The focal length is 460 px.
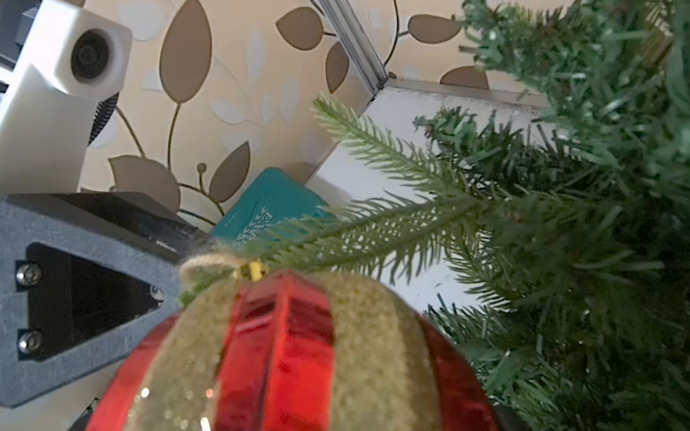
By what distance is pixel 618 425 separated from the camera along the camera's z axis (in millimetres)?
184

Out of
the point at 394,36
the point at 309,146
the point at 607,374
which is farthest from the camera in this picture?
the point at 309,146

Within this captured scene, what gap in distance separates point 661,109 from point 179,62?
66.9cm

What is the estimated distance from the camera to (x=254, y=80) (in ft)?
2.52

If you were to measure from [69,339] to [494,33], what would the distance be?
177mm

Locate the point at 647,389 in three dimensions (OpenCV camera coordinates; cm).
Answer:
(10.2, 5.5, 18.1)

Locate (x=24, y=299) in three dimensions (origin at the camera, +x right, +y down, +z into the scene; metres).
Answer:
(-0.114, 0.028, 0.152)

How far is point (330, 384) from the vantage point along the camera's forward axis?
7.3cm

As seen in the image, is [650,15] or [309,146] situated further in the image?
[309,146]

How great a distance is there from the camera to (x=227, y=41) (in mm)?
715

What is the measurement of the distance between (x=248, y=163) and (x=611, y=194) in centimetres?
70.4

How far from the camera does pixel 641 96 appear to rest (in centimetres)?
13.0

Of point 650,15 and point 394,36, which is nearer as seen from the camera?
point 650,15

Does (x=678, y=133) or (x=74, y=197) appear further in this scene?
(x=74, y=197)

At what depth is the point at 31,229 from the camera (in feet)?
0.49

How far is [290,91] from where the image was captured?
82.1cm

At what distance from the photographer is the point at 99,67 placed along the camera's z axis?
0.554 ft

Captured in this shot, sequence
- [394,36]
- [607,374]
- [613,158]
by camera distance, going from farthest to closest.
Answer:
[394,36] > [607,374] > [613,158]

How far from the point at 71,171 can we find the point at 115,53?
0.05 meters

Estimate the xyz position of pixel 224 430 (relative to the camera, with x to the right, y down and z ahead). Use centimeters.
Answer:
(-1.7, 2.8, 6.6)

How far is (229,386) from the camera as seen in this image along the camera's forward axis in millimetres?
70

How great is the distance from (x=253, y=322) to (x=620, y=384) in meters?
0.17

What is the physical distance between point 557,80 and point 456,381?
104 millimetres
